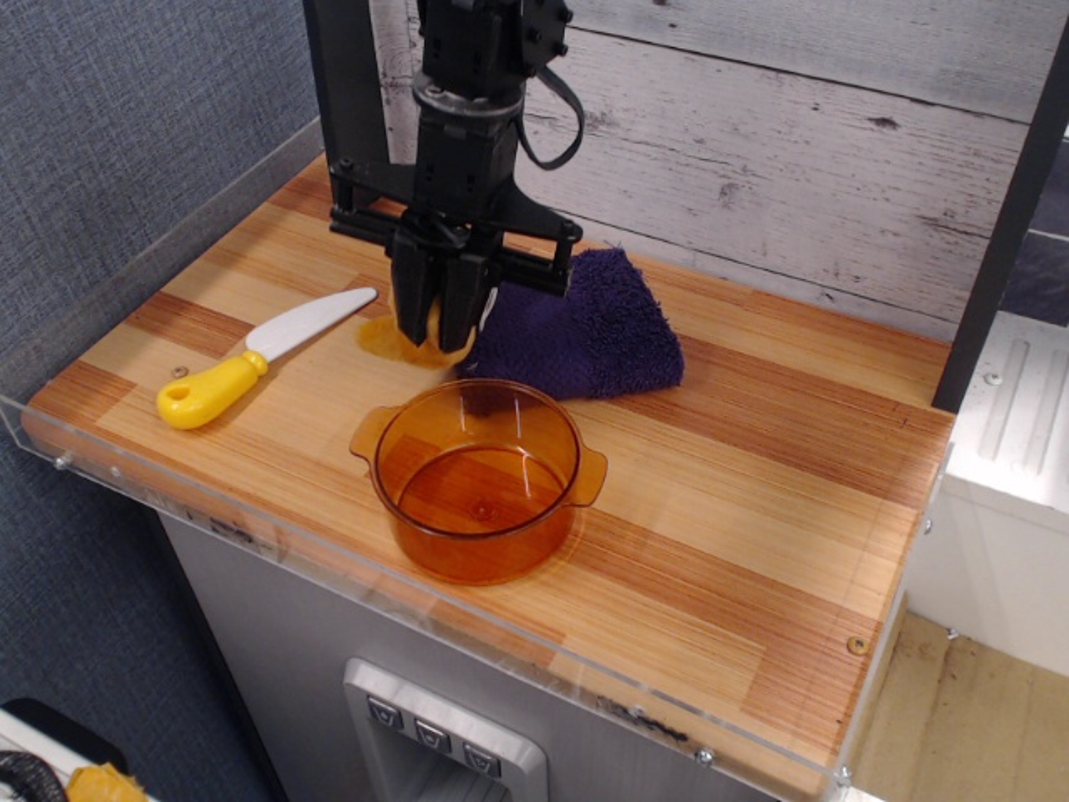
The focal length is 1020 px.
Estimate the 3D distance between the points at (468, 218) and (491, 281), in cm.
2.7
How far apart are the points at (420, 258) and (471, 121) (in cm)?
6.5
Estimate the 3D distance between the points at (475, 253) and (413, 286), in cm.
3.1
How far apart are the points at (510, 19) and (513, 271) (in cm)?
9.8
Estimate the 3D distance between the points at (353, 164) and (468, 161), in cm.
5.7
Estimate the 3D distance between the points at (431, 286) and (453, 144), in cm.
7.6
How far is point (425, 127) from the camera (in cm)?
36.6
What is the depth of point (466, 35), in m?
0.342
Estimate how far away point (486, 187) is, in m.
0.376
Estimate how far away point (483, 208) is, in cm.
38.2
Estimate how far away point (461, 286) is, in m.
0.400
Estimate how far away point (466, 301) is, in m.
0.404
